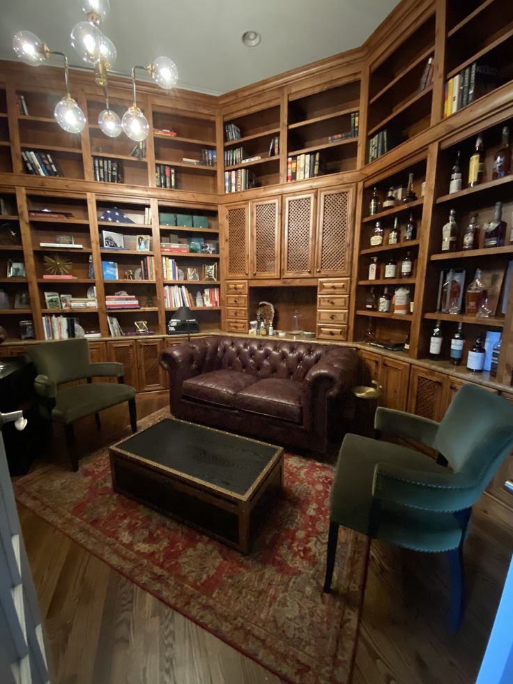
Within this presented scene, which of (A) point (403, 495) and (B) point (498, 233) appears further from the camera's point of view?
(B) point (498, 233)

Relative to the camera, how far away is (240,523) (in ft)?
4.40

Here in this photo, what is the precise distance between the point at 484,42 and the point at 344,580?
337cm

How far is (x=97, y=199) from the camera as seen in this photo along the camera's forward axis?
3080mm

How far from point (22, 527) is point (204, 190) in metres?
3.62

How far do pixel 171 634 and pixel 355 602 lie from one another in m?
0.75

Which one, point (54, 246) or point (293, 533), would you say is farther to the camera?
point (54, 246)

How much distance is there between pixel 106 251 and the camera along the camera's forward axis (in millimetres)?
3156

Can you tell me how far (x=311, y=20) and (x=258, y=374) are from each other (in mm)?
2939

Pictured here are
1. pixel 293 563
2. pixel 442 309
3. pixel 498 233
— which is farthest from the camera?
pixel 442 309

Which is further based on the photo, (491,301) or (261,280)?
(261,280)

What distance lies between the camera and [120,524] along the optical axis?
1.55 meters

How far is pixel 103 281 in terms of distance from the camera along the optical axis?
3.19 m

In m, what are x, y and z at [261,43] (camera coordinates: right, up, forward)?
(0.04, 2.53, 2.37)

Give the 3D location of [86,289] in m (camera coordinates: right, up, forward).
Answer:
(-2.06, 0.63, 3.39)

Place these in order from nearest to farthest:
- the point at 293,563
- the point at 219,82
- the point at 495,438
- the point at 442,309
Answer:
the point at 495,438, the point at 293,563, the point at 442,309, the point at 219,82

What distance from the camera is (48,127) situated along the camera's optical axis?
3.01 metres

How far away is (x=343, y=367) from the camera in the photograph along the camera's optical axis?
7.09ft

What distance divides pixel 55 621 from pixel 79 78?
13.9 feet

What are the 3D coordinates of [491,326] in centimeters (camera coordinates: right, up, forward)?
(166, 11, 197)

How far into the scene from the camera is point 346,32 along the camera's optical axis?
7.46 ft

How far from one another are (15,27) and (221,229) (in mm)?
2253

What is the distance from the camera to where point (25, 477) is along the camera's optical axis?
1934 mm
